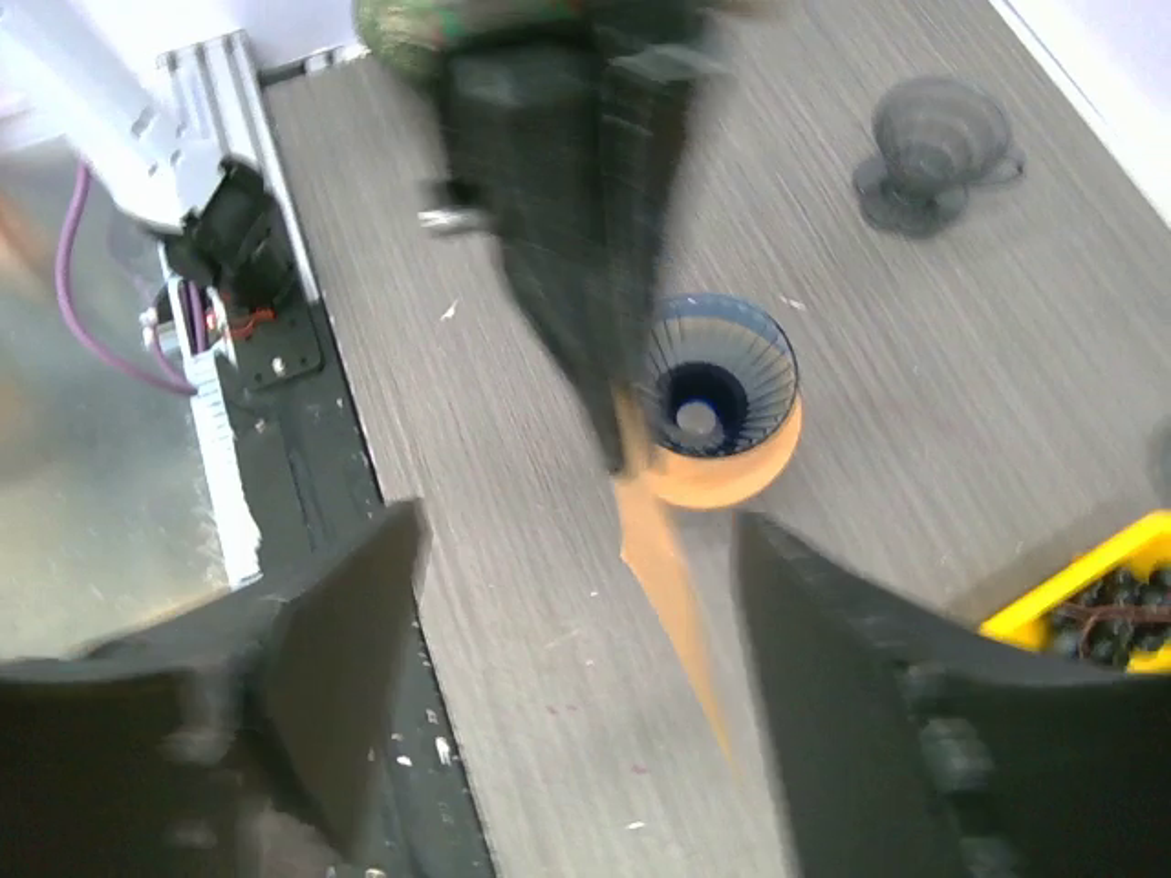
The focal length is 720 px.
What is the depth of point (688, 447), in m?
0.409
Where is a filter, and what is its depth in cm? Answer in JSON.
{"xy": [721, 388], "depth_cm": 43.4}
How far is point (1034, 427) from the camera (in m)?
0.556
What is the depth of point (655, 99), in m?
0.150
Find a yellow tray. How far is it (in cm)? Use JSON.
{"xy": [1140, 547], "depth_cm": 46.9}
